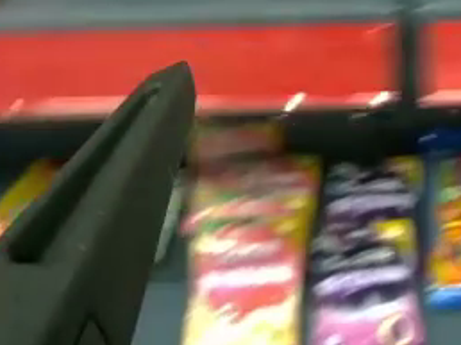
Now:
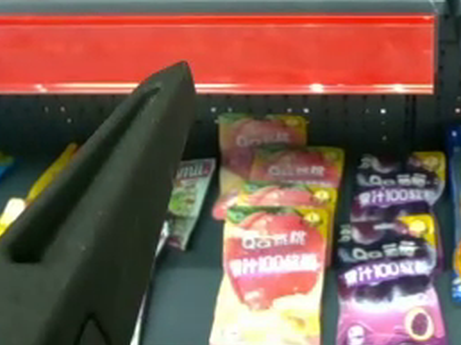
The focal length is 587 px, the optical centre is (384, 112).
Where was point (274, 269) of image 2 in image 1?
[248, 280]
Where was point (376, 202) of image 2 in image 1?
[350, 209]
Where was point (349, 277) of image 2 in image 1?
[326, 286]
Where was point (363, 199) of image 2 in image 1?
[338, 206]
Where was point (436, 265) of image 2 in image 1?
[414, 270]
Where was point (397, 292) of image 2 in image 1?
[375, 299]
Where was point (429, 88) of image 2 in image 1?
[396, 95]
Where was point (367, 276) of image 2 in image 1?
[344, 284]
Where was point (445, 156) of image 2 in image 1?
[422, 160]
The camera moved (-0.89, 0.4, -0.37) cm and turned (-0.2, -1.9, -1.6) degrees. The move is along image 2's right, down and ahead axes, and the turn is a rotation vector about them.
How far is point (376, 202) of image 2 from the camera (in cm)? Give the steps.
Match in image 1: (350, 209)
Lens distortion: small
Without the rotation = (350, 209) rotated by (0.2, 1.9, 1.6) degrees = (367, 206)
Disparity in x = 367 - 376 = -9 px, too small to triangulate
Estimated depth ≈ 68.6 cm
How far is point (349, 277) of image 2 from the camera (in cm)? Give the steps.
Match in image 1: (326, 286)
Lens distortion: small
Without the rotation = (326, 286) rotated by (0.2, 1.9, 1.6) degrees = (341, 282)
Disparity in x = 341 - 349 = -8 px, too small to triangulate
Estimated depth ≈ 61.9 cm
